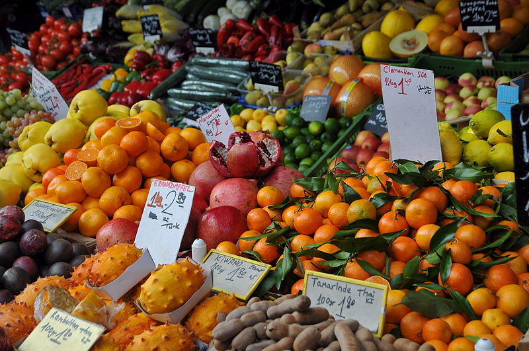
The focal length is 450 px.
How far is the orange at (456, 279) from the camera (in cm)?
139.4
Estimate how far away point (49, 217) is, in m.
2.352
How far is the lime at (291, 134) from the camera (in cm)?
347.5
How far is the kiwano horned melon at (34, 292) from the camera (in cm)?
156.8
